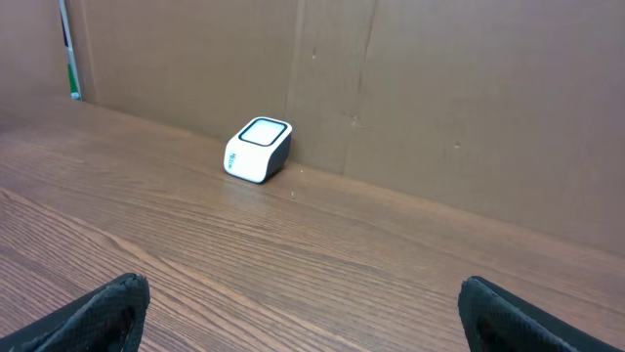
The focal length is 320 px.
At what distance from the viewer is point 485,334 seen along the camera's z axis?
8.4 cm

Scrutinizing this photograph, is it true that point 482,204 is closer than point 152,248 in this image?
No

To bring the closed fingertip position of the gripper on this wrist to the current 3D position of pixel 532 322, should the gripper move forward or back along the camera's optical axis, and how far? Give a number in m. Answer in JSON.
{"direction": "back", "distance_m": 0.027}

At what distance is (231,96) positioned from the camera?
28.36 inches

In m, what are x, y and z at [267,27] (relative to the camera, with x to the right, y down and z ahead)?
(-0.085, -0.294, 0.633)

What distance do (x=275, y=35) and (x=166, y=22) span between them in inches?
11.74

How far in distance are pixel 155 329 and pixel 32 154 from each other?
479 millimetres

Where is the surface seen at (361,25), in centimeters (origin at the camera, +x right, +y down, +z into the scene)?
(9.2, -26.4, 56.0)

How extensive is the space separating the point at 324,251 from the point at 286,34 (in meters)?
0.431

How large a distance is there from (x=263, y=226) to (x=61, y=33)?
978 millimetres

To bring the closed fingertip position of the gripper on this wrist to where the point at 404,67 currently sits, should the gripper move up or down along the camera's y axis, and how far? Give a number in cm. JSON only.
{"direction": "up", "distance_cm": 22.2}

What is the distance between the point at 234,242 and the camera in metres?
0.414

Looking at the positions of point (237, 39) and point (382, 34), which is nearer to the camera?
point (382, 34)

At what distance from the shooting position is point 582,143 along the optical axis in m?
0.486

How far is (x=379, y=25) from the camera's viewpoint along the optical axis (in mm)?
549

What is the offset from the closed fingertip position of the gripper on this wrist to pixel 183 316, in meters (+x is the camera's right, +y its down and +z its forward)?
(-0.121, 0.101, 0.208)

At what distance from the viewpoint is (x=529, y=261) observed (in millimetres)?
469

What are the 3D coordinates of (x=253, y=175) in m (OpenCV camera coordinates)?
(-0.101, 0.001, 0.570)

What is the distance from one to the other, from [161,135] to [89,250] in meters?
0.421

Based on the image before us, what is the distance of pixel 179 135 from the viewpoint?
0.750 meters

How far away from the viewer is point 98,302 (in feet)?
0.234

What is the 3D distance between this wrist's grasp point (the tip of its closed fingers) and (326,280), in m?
0.296

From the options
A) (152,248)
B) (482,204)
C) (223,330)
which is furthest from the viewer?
(482,204)

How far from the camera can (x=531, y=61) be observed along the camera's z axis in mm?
479

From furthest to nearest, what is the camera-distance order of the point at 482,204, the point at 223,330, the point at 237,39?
the point at 237,39 → the point at 482,204 → the point at 223,330

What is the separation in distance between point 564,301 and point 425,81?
1.233 ft

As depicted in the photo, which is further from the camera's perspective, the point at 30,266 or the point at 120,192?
the point at 120,192
